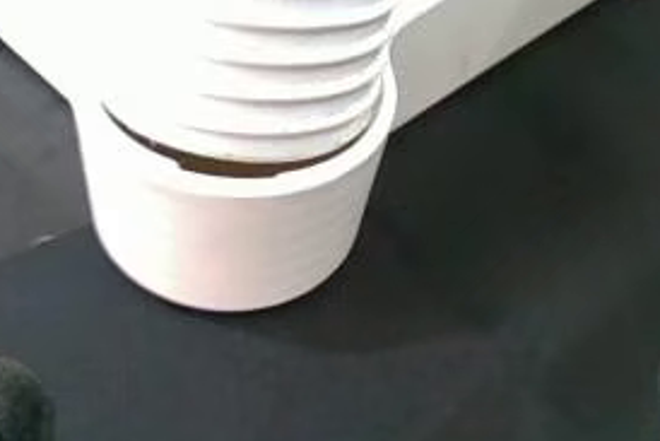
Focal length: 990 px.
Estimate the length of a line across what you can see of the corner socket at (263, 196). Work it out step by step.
Physical span ≈ 5.6 cm
Opposite edges: (92, 212), (371, 186)
Span in pixels = √((371 - 92)² + (212 - 186)²) = 280 px
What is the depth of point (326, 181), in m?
0.175
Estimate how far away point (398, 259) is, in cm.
22.3
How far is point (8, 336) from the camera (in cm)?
19.9
